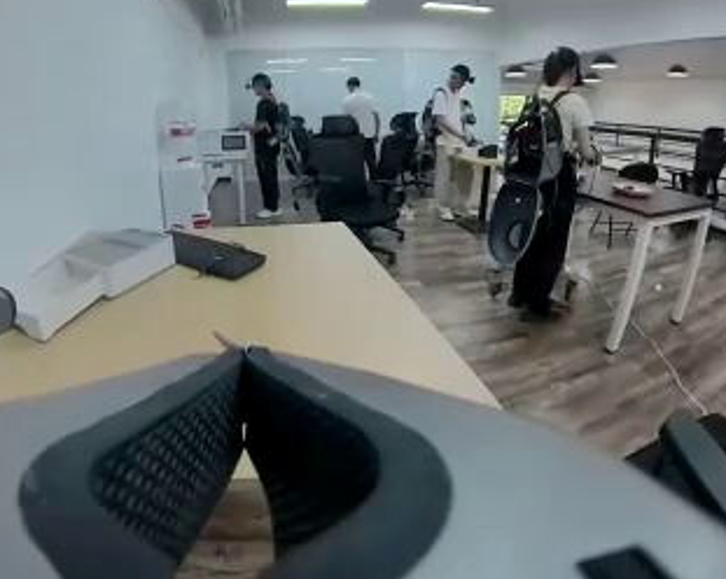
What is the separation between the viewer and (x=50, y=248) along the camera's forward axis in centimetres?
80.7

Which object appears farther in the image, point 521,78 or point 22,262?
point 521,78

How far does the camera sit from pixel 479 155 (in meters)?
3.48

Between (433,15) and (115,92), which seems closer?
(115,92)

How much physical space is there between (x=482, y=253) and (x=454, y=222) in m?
0.82

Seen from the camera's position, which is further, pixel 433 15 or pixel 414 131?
pixel 433 15

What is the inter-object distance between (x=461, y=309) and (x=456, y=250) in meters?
0.99

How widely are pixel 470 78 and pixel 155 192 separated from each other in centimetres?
321.8

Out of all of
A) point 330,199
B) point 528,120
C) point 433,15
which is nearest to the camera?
point 528,120

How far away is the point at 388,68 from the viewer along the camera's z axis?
15.217ft

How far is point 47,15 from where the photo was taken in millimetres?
558

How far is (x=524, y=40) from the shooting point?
14.946 feet

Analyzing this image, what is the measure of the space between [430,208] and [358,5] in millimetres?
3151

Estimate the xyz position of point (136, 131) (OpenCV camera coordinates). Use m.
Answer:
(-1.209, -0.814, 1.501)

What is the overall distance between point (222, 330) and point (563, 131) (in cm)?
191.1

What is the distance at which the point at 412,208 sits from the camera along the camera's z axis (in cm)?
426.8

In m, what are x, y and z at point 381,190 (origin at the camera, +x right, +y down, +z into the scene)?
(0.177, -0.807, 2.924)

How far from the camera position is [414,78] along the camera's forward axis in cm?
473.5

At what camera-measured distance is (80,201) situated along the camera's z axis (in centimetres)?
97.5

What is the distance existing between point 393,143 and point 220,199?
2.65 metres

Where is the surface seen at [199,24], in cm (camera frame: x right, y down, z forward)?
(-193.1, -331.6, 326.2)

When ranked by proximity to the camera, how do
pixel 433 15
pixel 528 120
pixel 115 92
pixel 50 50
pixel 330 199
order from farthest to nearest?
pixel 433 15 > pixel 330 199 > pixel 528 120 > pixel 115 92 > pixel 50 50

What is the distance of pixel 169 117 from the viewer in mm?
1851
